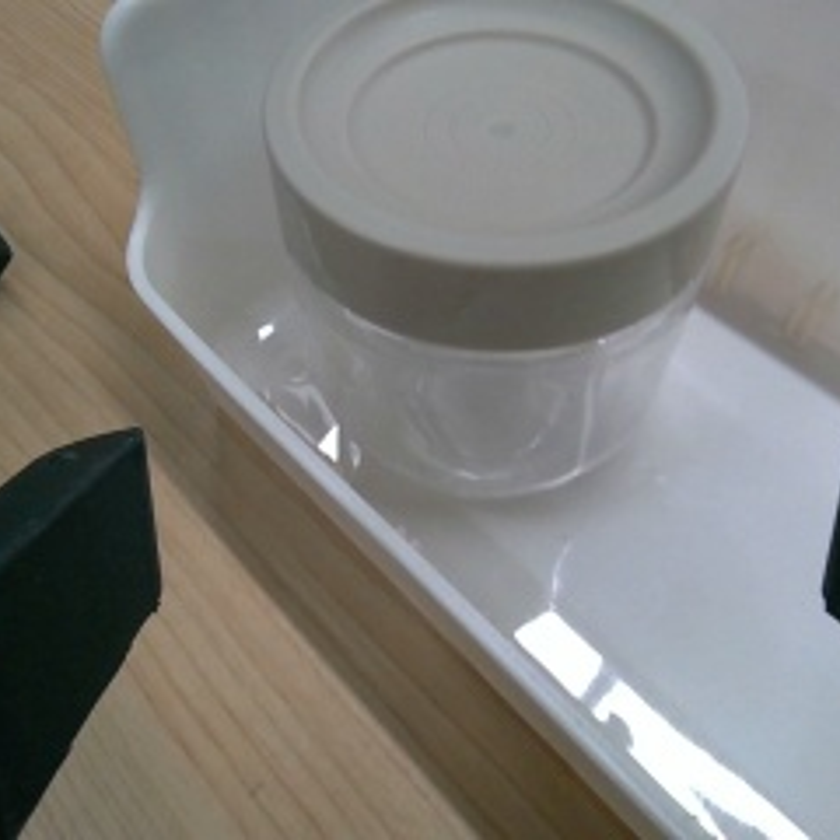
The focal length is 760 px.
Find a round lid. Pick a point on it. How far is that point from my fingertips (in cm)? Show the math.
Where the fingertips would meet: pixel (482, 463), depth ≈ 11.2 cm
Round lid: pixel (502, 134), depth ≈ 12.9 cm
Forward = object depth - fingertip depth = 12.9 - 11.2 = 1.7 cm
Right of the fingertips ≈ 0.5 cm
Down from the fingertips ≈ -5.5 cm
Distance = sqrt(forward^2 + right^2 + down^2) = sqrt(1.7^2 + 0.5^2 + (-5.5)^2) = 5.8 cm
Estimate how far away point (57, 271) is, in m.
0.232
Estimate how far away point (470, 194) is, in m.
0.121
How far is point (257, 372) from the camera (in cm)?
20.4
